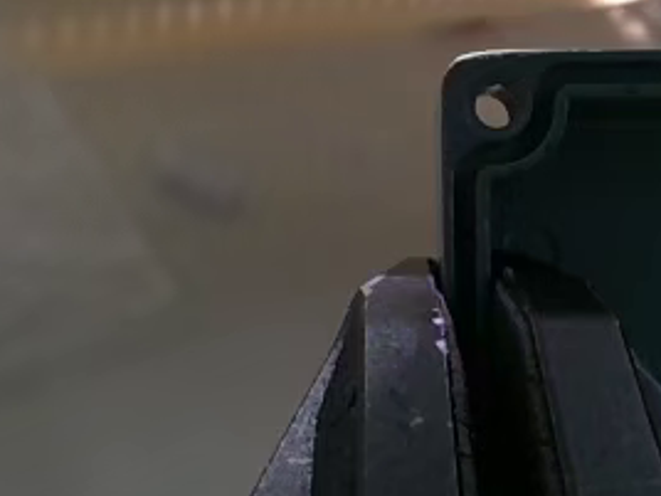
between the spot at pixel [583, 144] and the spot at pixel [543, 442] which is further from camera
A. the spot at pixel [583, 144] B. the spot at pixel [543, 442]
A
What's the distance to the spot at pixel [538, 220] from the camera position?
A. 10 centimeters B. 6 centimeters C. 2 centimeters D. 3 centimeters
A
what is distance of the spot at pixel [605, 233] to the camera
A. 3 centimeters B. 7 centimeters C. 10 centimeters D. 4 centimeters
C
